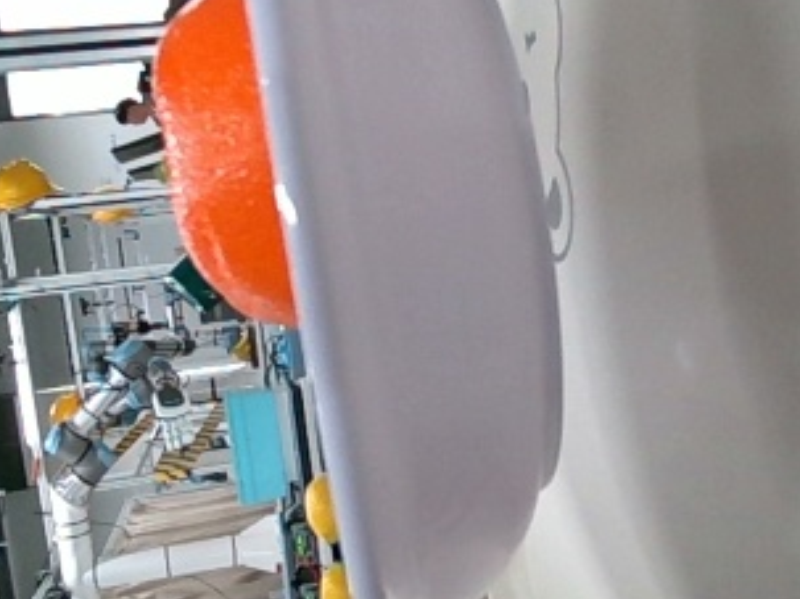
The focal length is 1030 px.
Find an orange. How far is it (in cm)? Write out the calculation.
Position in the image: (209, 112)
Edge pixels: (192, 0), (243, 312)
Size in the image = √((243 - 192)² + (312 - 0)²) = 316 px
Real size ≈ 5.7 cm
Distance = focal length × real size / size in the image = 1030 × 5.7 / 316 = 18.6 cm
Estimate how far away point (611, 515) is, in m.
0.29
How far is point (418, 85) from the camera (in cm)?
13.5
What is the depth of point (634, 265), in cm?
25.1
